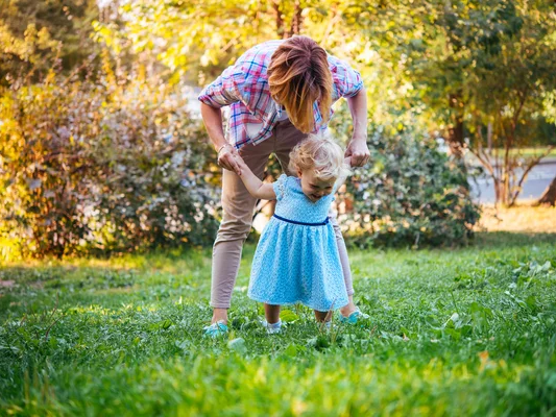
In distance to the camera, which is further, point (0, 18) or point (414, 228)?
point (0, 18)

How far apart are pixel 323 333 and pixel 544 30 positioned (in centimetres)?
992

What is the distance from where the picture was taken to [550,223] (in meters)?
10.9

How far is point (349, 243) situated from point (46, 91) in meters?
4.38

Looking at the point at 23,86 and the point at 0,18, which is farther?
the point at 0,18

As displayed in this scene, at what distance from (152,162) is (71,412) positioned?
6.81 meters

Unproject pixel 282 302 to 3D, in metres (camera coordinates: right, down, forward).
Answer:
(0.02, 0.49, 3.59)

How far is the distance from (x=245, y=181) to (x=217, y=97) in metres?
0.49

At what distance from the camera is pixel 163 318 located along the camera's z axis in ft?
14.4

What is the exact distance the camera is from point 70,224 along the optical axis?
8.79 m

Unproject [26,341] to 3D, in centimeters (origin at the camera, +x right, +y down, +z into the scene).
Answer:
(-131, 69, 358)

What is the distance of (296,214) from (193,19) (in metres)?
7.06

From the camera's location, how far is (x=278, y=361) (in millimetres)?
2604

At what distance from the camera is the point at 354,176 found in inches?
360

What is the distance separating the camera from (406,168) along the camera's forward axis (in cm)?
891

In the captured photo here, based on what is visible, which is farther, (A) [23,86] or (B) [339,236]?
(A) [23,86]

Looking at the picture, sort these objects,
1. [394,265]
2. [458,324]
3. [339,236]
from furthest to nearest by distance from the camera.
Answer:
[394,265], [339,236], [458,324]

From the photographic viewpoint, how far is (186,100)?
954cm

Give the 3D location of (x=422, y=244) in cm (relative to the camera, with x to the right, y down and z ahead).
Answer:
(191, 47, 901)

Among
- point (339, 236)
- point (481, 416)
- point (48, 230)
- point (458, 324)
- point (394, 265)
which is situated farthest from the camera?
point (48, 230)

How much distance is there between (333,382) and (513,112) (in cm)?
1246

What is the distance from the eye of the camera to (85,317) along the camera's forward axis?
14.6ft

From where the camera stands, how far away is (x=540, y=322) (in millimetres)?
3189
